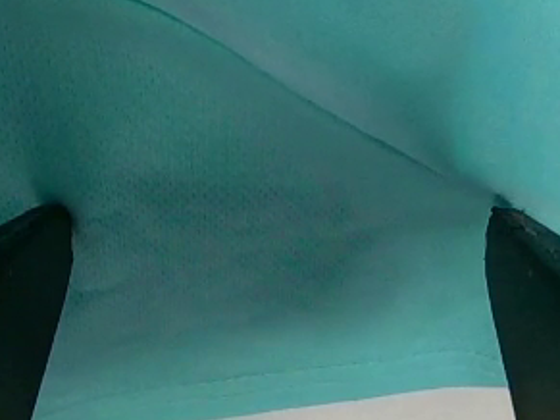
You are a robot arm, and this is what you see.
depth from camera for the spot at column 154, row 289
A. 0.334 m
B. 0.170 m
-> B
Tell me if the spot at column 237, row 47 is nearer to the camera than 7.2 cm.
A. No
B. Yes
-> A
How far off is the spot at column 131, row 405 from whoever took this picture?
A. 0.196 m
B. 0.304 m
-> A
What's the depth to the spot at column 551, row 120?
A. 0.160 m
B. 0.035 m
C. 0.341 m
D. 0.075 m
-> A
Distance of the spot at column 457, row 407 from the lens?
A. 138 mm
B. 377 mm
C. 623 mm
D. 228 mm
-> D
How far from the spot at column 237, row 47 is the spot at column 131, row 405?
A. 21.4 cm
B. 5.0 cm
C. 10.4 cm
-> C
